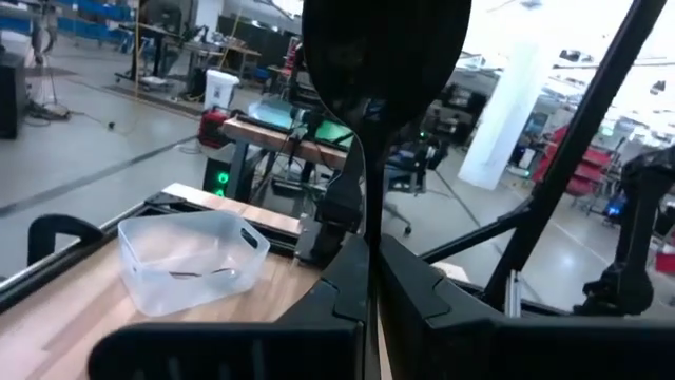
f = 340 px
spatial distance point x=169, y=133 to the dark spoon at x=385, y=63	434cm
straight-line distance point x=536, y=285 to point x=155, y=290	312cm
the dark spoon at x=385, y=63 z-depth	9cm
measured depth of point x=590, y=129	58cm
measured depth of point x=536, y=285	284cm
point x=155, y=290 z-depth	45cm
